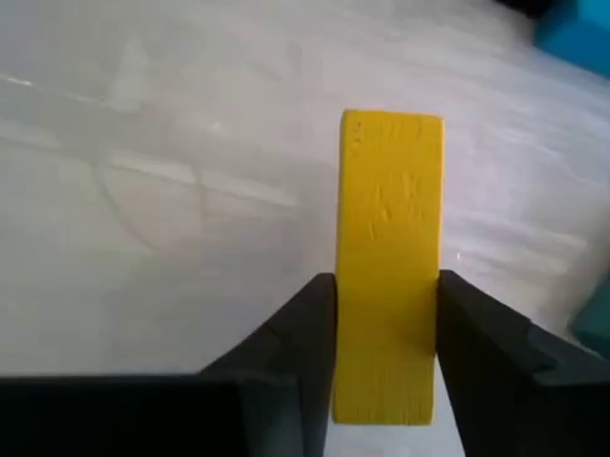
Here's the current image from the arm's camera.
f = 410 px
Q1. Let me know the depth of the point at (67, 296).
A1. roughly 140 mm

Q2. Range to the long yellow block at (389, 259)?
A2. roughly 99 mm

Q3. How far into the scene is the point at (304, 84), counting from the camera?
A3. roughly 155 mm

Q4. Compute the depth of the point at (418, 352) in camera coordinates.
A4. roughly 98 mm

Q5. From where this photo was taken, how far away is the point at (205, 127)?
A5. roughly 149 mm

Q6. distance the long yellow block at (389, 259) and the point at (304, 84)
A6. roughly 85 mm

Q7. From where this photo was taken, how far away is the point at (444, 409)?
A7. roughly 153 mm

